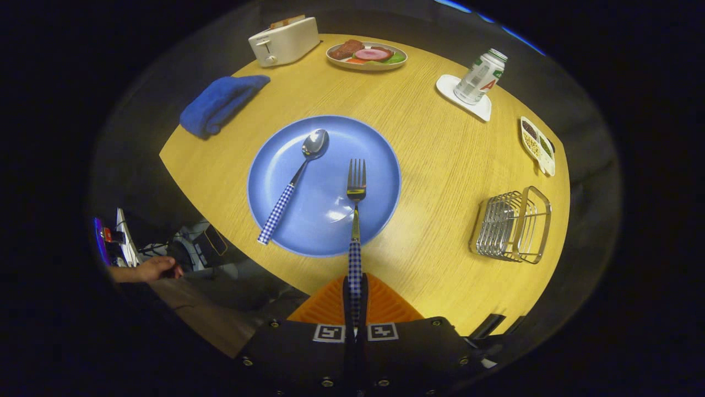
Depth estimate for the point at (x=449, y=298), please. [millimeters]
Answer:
Approx. 243mm.
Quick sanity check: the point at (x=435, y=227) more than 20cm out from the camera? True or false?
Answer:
True.
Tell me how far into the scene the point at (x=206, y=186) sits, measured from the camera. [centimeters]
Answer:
Approx. 23cm.
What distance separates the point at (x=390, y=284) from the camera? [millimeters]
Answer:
Approx. 239mm.
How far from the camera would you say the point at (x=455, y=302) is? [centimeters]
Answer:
Approx. 24cm.
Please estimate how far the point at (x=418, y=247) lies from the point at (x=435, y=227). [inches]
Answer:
Approx. 2in.
